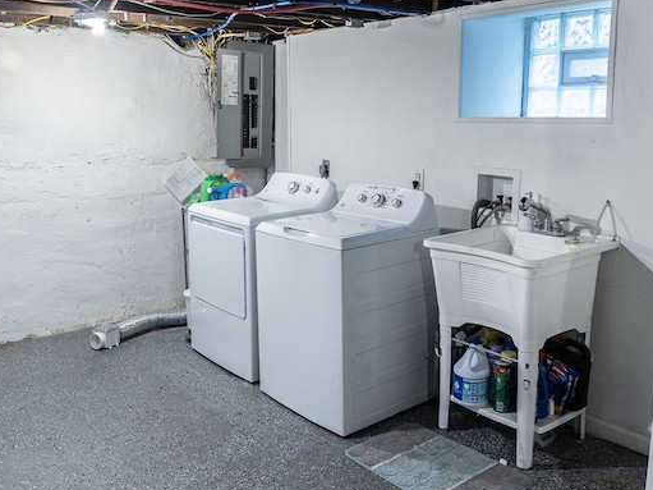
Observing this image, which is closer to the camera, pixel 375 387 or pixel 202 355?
pixel 375 387

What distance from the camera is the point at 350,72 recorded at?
3.83 metres

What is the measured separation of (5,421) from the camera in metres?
3.05

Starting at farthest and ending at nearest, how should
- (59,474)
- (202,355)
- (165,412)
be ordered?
1. (202,355)
2. (165,412)
3. (59,474)

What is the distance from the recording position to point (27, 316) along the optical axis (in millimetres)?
4044

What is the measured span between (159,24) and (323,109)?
1.09 metres

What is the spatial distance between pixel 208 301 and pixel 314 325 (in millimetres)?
959

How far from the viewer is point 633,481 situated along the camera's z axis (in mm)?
2480

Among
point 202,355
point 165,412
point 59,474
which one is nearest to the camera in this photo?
point 59,474

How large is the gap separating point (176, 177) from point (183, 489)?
2.39 metres

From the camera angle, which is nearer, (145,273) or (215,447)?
(215,447)

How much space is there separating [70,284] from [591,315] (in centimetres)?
310

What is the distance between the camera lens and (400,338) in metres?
3.05

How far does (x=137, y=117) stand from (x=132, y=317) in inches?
52.2

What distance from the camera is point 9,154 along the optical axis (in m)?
3.86

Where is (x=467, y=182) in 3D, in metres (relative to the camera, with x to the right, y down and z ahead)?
(0.71, -0.31, 3.25)

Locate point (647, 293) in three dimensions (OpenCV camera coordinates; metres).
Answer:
(1.31, 0.20, 2.61)

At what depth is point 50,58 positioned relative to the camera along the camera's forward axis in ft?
12.8

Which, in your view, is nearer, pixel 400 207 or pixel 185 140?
pixel 400 207

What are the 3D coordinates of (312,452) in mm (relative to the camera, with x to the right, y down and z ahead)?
(-59, 879, 2764)

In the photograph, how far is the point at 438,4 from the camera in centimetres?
328

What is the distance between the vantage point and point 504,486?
8.10 feet

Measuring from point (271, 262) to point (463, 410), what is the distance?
1169 millimetres
